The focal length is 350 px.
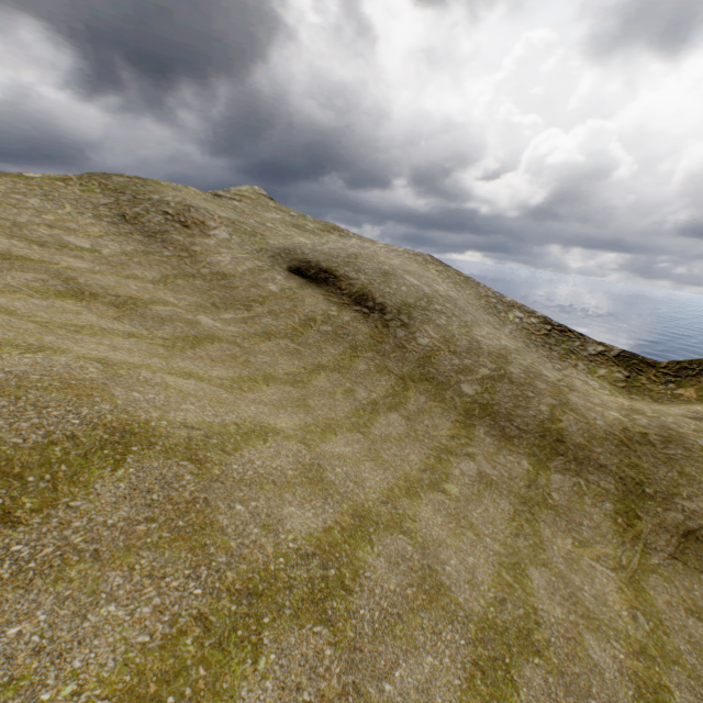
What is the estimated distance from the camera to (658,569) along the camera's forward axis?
10750mm

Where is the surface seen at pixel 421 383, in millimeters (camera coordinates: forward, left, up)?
(16375, -3249, -1510)

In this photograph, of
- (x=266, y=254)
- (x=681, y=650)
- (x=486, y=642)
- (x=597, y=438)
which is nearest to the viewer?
(x=486, y=642)

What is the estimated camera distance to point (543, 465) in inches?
537

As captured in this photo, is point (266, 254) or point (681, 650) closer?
point (681, 650)

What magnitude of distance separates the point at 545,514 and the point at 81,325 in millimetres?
15448

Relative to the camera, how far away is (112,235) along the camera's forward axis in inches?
790

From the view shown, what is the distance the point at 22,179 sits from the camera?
24891mm

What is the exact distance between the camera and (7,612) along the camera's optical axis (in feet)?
11.4

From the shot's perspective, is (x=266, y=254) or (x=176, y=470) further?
(x=266, y=254)

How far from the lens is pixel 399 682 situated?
16.2 ft

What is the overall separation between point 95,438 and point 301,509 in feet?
12.1

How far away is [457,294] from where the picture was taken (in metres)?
33.3

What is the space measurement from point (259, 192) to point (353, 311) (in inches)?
1692

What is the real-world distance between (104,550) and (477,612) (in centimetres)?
658

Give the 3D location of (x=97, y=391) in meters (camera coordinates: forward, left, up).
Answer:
(6.12, 4.43, -0.70)

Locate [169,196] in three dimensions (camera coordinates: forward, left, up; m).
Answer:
(28.11, 14.54, 12.43)

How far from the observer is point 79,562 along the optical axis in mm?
4082

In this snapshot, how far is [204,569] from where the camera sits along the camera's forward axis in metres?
4.71

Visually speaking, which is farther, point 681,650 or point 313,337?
point 313,337

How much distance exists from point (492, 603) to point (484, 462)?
6250 millimetres

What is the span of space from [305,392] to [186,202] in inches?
888

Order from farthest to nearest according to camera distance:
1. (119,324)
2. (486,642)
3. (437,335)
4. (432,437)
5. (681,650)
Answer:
(437,335)
(432,437)
(119,324)
(681,650)
(486,642)
